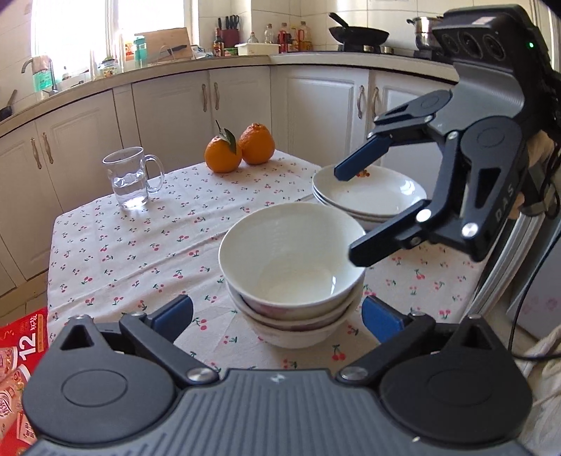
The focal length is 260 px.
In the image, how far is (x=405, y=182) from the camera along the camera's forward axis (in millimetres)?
407

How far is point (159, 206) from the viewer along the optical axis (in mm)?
423

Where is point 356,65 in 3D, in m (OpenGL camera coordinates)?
(0.304, 0.665, -0.830)

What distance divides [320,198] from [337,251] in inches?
6.73

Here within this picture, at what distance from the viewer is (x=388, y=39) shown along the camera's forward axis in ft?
3.450

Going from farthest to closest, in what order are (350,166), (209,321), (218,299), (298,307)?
(218,299) > (209,321) > (350,166) > (298,307)

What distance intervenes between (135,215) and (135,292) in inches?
7.48

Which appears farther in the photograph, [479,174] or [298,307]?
[298,307]

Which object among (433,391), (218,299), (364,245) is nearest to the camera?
(433,391)

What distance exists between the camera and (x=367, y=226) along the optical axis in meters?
0.326

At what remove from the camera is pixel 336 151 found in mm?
1157

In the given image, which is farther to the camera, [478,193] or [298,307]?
[298,307]

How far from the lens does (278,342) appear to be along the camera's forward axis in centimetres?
18.7

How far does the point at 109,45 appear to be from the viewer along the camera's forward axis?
3.205 feet

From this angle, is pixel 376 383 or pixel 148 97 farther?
pixel 148 97

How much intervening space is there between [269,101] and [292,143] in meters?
0.286

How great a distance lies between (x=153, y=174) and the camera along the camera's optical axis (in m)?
1.119

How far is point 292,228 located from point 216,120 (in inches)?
46.45

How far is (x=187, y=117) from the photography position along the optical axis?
1094mm

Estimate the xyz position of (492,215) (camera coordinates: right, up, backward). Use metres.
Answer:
(0.081, 0.008, -0.074)

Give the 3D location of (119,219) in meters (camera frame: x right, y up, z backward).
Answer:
(-0.273, 0.028, -0.391)

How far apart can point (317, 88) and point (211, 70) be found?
0.510 meters

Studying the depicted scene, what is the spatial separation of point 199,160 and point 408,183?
1093 mm
